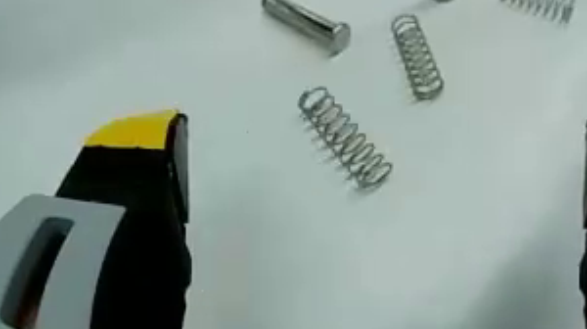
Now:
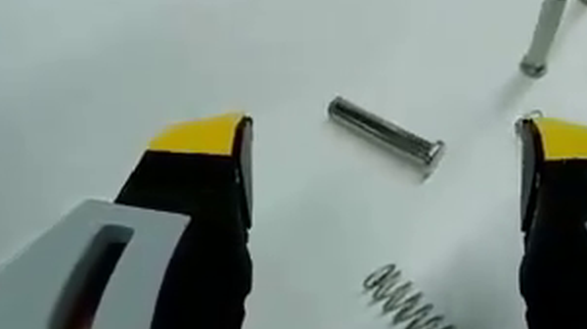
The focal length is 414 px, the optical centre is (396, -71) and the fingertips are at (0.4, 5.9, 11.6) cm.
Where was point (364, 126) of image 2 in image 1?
[288, 12]
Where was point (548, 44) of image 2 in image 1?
out of view
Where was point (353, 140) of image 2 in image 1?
[279, 25]
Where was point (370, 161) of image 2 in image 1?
[290, 41]
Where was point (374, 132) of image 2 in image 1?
[296, 17]
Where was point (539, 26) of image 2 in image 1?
out of view
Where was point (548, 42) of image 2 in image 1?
out of view
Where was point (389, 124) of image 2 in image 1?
[308, 12]
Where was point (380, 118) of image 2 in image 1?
[301, 7]
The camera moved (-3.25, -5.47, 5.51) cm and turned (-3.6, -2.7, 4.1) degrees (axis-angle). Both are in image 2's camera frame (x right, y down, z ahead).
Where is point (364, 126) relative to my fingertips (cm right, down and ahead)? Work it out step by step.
In image 1: (288, 12)
Lens distortion: too large to triangulate
Estimated depth ~ 17.9 cm
Right of the camera ~ -1.5 cm
Down from the camera ~ 9.2 cm
Offset = (right, down, depth) - fingertips = (-1.5, 9.2, 17.9) - (0.4, 5.9, 11.6) = (-1.9, 3.3, 6.3) cm
Between the fingers? no
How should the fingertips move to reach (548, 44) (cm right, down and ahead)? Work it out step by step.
In image 1: out of view, so can't triangulate
Estimated depth ~ 20.6 cm
Right of the camera ~ 8.2 cm
Down from the camera ~ 6.1 cm
Offset = (right, down, depth) - fingertips = (8.2, 6.1, 20.6) - (0.4, 5.9, 11.6) = (7.8, 0.2, 9.0) cm
Between the fingers? no
